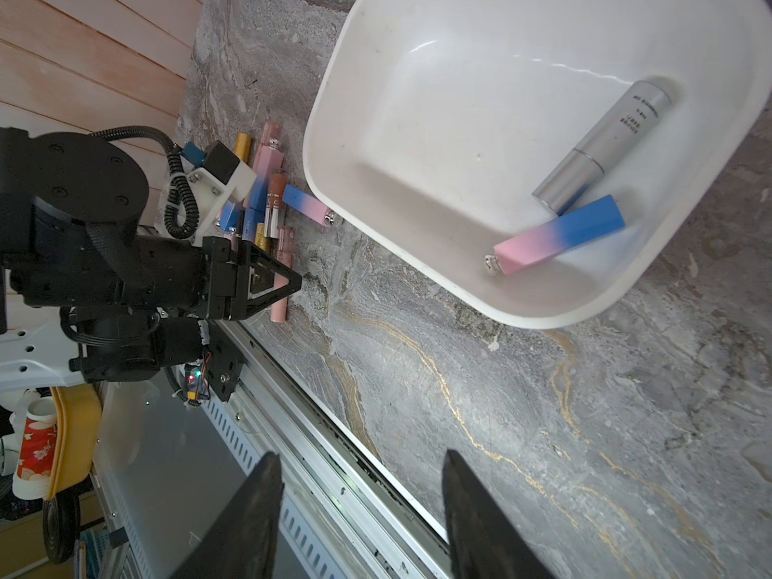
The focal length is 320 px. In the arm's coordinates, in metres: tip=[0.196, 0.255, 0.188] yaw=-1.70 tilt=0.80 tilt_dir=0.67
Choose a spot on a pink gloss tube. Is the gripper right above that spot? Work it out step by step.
Pink gloss tube: at (286, 232)
Where the gripper would land: (510, 374)
Offset right in the picture ≈ -0.232 m
Offset up in the picture ≈ 0.122 m
Picture right, in the arm's axes = (cos(yaw), sin(yaw)) = (cos(-1.70), sin(-1.70)) = (-0.129, -0.992)
Picture up, in the arm's axes = (-sin(yaw), cos(yaw)) = (0.992, -0.129)
Move = offset right × picture right + offset up × picture up = -0.232 × (-0.129, -0.992) + 0.122 × (0.992, -0.129) = (0.151, 0.214) m
Target = tip + move = (0.196, 0.255) + (0.151, 0.214) = (0.347, 0.469) m
Distance to move = √(0.151² + 0.214²) = 0.262 m
Lined up (within 0.02 m)? 0.262 ≥ 0.02, so no
